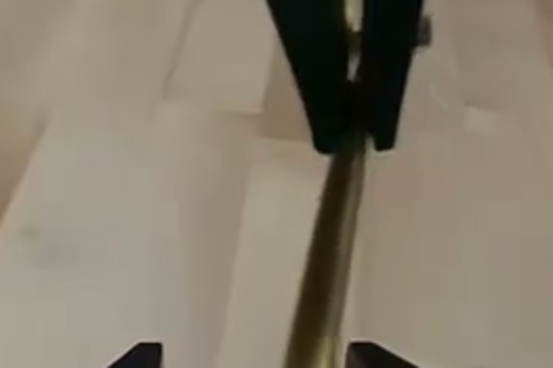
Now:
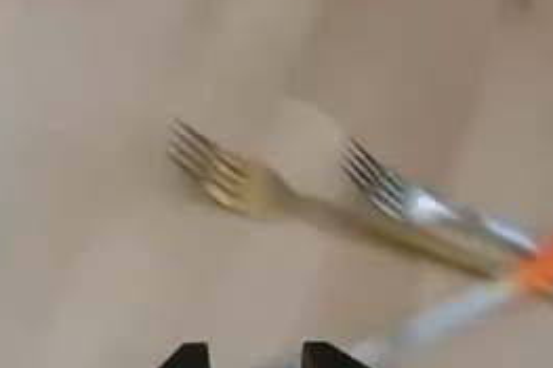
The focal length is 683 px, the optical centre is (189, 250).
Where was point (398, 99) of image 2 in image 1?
[514, 310]
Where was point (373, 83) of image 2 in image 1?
[471, 296]
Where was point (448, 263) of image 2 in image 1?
out of view
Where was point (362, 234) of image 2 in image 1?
out of view
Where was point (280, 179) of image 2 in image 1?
out of view
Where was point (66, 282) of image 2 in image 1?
out of view
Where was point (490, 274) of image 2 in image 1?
out of view
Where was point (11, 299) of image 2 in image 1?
out of view
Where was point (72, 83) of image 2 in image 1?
out of view
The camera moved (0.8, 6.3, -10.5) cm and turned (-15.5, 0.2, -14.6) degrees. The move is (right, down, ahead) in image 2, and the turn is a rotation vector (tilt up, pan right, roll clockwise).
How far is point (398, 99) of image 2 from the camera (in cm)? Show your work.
Match in image 1: (514, 310)
Lens distortion: small
With the camera's turn undone = (514, 310) rotated by (15.5, -0.2, 14.6) degrees = (508, 206)
Parallax in x = 508 - 398 = 110 px
Pixels from centre = 508 - 189 = 319 px
Depth = (focal length * move right - pixels from centre * move ahead) / parallax = (683 * 0.8 - 319 * (-10.5)) / 110 = (546.4 - (-3349.5)) / 110 = 3895.9 / 110 = 35.4 cm
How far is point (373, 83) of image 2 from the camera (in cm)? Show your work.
Match in image 1: (471, 296)
Lens distortion: small
With the camera's turn undone = (471, 296) rotated by (15.5, -0.2, 14.6) degrees = (472, 182)
Parallax in x = 472 - 373 = 99 px
Pixels from centre = 472 - 189 = 283 px
Depth = (focal length * move right - pixels from centre * move ahead) / parallax = (683 * 0.8 - 283 * (-10.5)) / 99 = (546.4 - (-2971.5)) / 99 = 3517.9 / 99 = 35.5 cm
